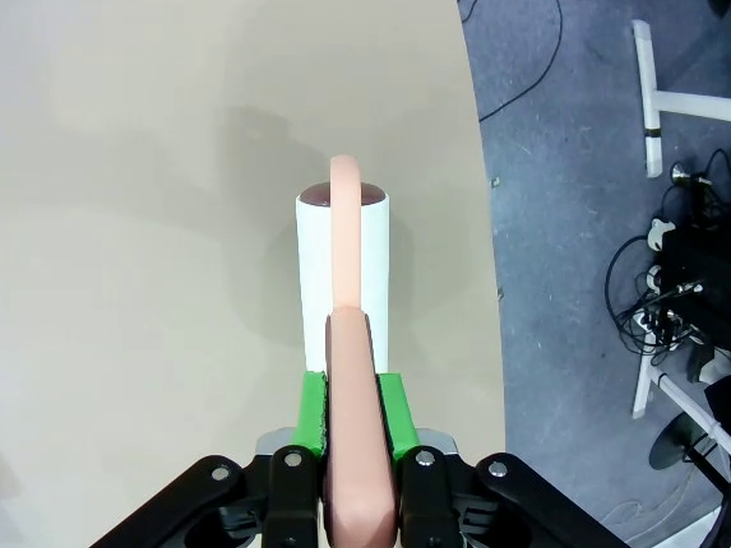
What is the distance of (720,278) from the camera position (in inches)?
39.13

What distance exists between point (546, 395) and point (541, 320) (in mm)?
288

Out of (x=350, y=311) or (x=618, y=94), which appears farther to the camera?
(x=618, y=94)

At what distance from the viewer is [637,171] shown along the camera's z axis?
45.49 inches

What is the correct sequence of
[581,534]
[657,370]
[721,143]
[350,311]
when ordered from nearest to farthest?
[581,534] → [350,311] → [721,143] → [657,370]

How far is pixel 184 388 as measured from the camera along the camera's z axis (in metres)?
0.296

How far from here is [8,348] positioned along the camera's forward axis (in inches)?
10.47

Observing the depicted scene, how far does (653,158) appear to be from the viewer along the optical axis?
1.135 meters

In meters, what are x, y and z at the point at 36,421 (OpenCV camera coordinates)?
(-0.263, 0.117, 0.290)

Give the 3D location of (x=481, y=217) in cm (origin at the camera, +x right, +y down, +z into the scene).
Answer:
(7.3, -3.6, 28.5)

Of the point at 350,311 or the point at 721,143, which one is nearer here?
the point at 350,311

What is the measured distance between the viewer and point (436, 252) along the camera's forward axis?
0.946 feet

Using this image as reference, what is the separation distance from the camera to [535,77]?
102.9cm

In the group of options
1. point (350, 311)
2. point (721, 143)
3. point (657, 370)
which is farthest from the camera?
point (657, 370)

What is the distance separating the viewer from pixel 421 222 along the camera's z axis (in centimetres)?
28.0

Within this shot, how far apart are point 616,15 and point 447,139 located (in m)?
1.149

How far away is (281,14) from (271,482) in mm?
231

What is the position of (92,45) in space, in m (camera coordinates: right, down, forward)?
(-0.157, -0.132, 0.211)

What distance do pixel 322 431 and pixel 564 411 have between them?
153.5 cm

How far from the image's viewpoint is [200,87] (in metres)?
0.232

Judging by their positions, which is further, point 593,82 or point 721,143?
point 721,143

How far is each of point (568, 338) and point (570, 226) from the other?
35.8 centimetres

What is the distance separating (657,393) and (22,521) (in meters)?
1.883
